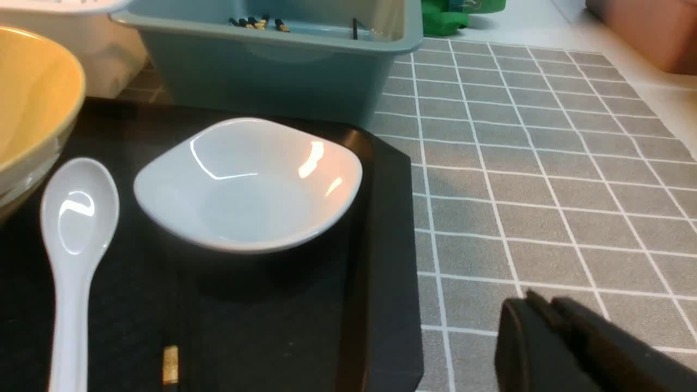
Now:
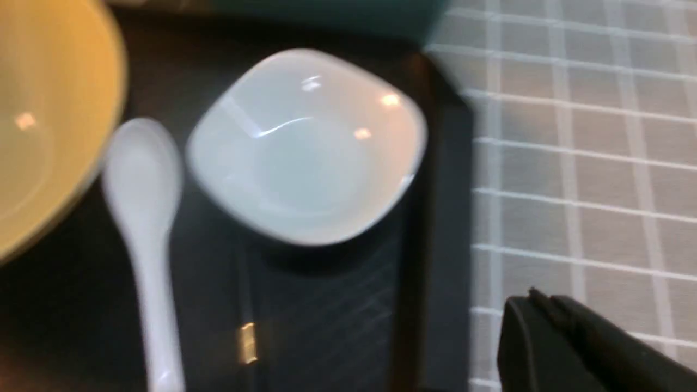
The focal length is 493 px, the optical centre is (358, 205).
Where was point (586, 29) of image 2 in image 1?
[494, 125]
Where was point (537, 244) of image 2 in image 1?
[475, 270]
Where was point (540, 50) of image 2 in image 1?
[458, 138]
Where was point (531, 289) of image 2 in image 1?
[475, 306]
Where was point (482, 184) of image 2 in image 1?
[418, 225]
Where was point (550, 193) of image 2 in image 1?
[481, 232]
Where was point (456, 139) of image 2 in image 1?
[389, 176]
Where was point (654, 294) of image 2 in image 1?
[593, 307]
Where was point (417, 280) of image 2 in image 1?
[358, 283]
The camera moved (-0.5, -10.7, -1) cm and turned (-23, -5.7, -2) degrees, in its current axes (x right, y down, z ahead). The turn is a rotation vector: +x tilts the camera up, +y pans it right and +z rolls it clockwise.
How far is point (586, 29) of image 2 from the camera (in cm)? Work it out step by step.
In image 1: (494, 125)
Lens distortion: small
Corrected for the turn = (494, 125) rotated by (23, 5.7, 2) degrees = (585, -107)
Disparity in y = -107 - 29 = -136 px
Pixels from centre = -107 - 205 = -312 px
Depth = (focal length × move down - pixels from centre × move ahead) / disparity = (493 × (-10.7) - (-312) × (-1)) / (-136) = (-5275.1 - 312) / (-136) = -5587.1 / (-136) = 41.1 cm
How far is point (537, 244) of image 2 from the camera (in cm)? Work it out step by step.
In image 1: (475, 270)
Lens distortion: small
Corrected for the turn = (475, 270) rotated by (23, 5.7, 2) degrees = (534, 72)
Disparity in y = 72 - 244 = -172 px
Pixels from centre = 72 - 205 = -133 px
Depth = (focal length × move down - pixels from centre × move ahead) / disparity = (493 × (-10.7) - (-133) × (-1)) / (-172) = (-5275.1 - 133) / (-172) = -5408.1 / (-172) = 31.4 cm
